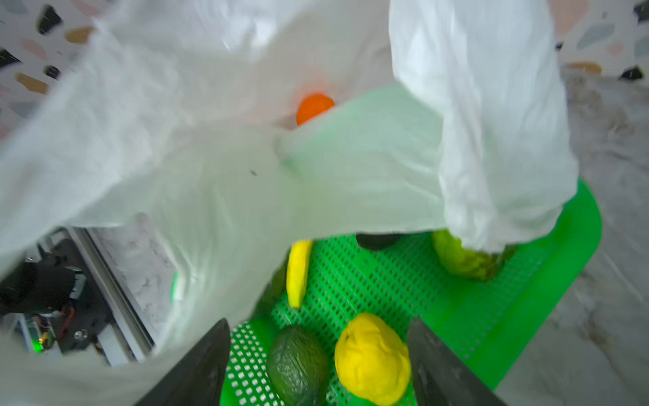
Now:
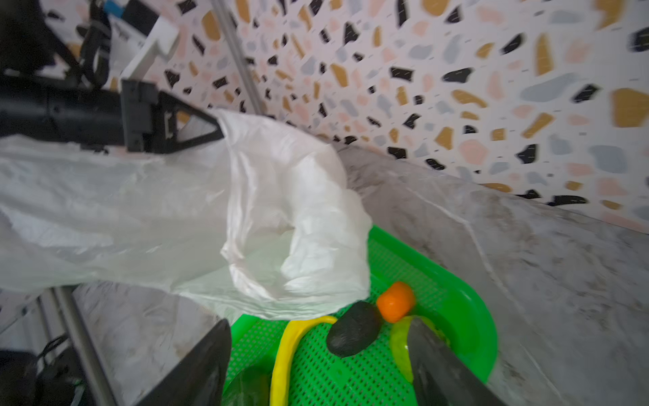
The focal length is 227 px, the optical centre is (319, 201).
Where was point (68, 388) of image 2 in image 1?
[67, 272]
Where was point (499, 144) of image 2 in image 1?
out of view
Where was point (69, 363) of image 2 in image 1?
[68, 254]
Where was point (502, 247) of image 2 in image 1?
[581, 136]
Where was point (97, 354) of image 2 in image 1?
[96, 248]
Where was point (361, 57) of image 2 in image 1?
out of view
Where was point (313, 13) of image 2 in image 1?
out of view
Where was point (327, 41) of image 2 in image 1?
out of view
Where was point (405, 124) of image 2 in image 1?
out of view
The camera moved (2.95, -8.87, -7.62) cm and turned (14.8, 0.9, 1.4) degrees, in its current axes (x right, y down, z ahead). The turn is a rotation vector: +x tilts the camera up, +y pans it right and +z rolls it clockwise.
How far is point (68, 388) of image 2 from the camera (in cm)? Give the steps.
Same point in image 1: (67, 272)
Lens distortion: small, but non-square pixels can throw off triangulation
Estimated depth ≈ 38.4 cm
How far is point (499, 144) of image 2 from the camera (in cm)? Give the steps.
Same point in image 1: out of view, so can't triangulate
Estimated depth ≈ 45.8 cm
